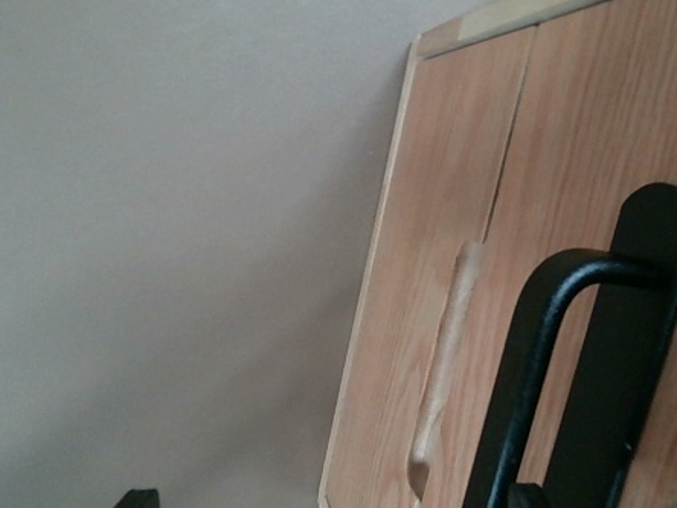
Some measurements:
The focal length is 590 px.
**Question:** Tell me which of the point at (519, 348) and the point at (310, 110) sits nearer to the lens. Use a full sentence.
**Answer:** Of the point at (519, 348) and the point at (310, 110), nearest the camera position is the point at (519, 348).

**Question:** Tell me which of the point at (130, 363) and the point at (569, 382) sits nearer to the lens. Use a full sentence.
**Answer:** Of the point at (130, 363) and the point at (569, 382), nearest the camera position is the point at (569, 382).

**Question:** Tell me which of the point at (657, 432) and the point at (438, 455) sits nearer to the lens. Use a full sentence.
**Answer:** Of the point at (657, 432) and the point at (438, 455), nearest the camera position is the point at (657, 432).

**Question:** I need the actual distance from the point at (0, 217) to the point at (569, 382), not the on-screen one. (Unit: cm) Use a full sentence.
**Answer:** The Euclidean distance from the point at (0, 217) to the point at (569, 382) measures 32.7 centimeters.

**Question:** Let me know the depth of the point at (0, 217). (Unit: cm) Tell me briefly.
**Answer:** The depth at the point at (0, 217) is 35.4 centimeters.

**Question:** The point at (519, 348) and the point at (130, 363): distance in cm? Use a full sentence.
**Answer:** From the point at (519, 348) to the point at (130, 363) it is 30.1 centimeters.

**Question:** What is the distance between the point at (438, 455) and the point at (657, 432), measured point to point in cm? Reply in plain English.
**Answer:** Straight-line distance, the point at (438, 455) to the point at (657, 432): 12.3 centimeters.

